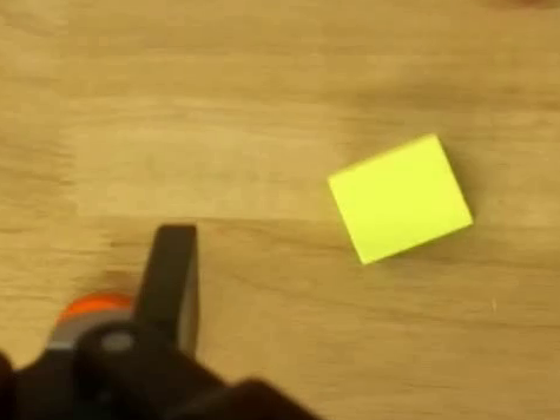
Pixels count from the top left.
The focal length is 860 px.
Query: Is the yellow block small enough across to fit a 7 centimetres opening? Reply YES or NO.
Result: YES
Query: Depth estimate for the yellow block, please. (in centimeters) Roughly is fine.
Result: 24
